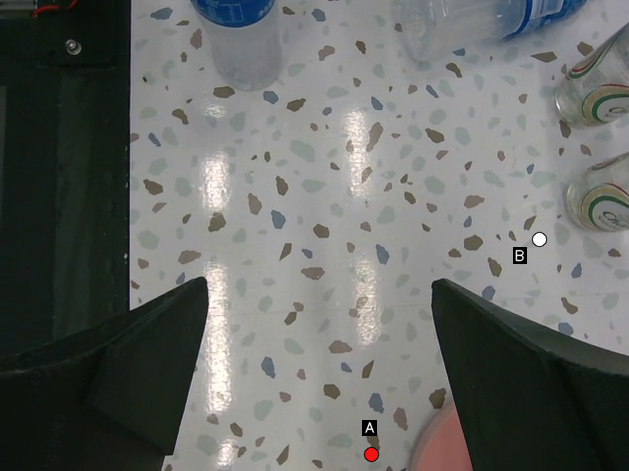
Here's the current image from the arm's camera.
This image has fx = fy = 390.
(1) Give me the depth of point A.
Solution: 344 mm
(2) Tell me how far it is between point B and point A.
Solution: 256 mm
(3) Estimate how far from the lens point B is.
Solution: 372 mm
